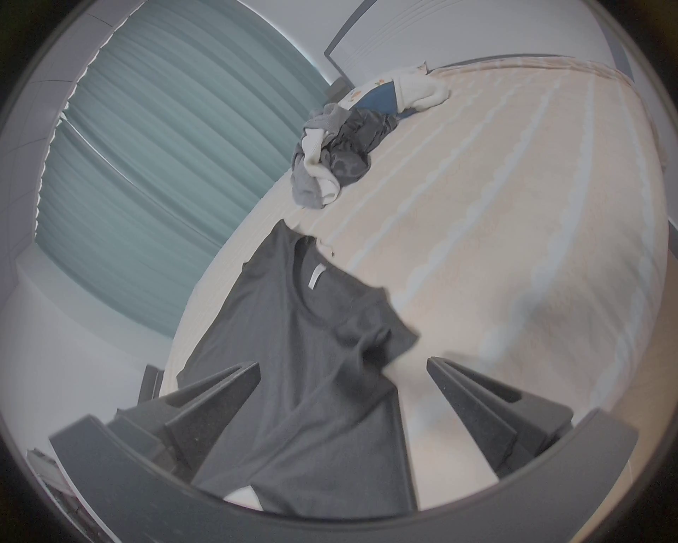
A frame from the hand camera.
Prompt: How do the spot at [370, 145] and the spot at [299, 411] compare, which is closer to the camera? Reply in plain English.
Response: The spot at [299, 411] is closer to the camera.

Prompt: Depth estimate for the spot at [361, 103], please. Reply in plain English.
Response: Around 35.3 cm.

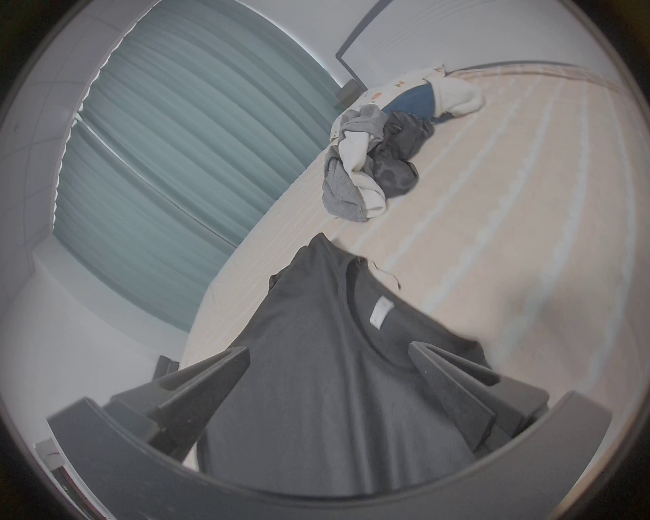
Prompt: How do the spot at [321, 382] and the spot at [209, 209] compare, which is closer to the camera? Reply in plain English.
Response: The spot at [321, 382] is closer to the camera.

Prompt: Depth estimate for the spot at [448, 121], please. Reply in plain English.
Response: Around 28.4 cm.

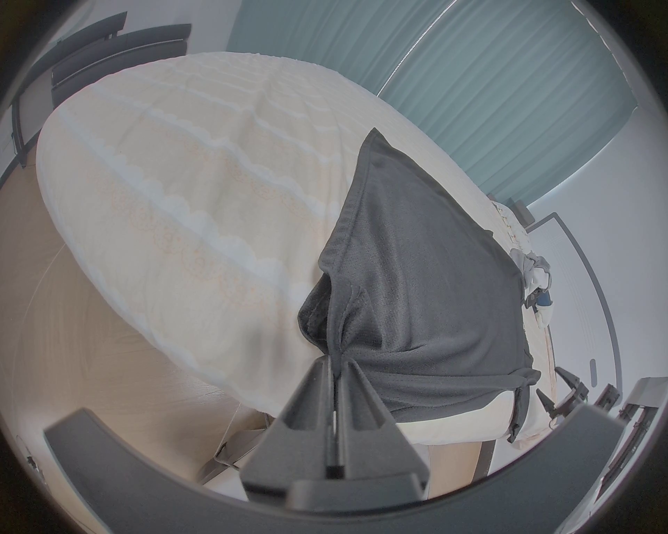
Prompt: How do the spot at [354, 183] and the spot at [303, 215] compare, which is closer to the camera? Reply in plain English.
Response: The spot at [303, 215] is closer to the camera.

Prompt: Depth estimate for the spot at [272, 212], please. Reply in plain English.
Response: Around 12.9 cm.

